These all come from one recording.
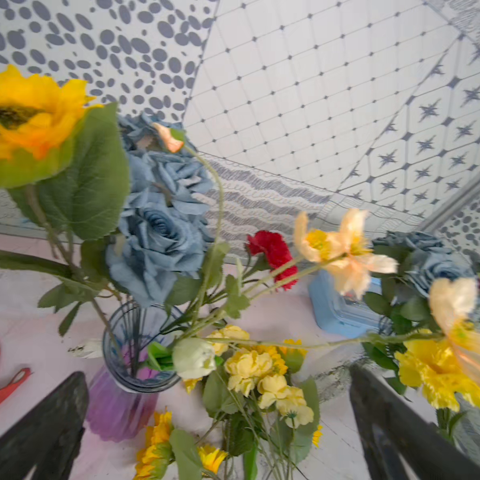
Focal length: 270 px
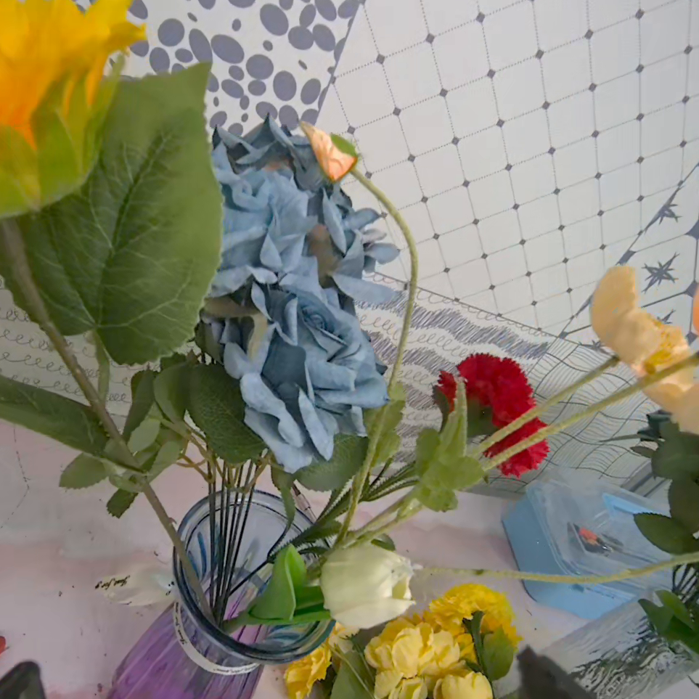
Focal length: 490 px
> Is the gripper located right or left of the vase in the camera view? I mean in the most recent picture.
Right
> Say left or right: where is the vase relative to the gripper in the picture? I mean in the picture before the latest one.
Left
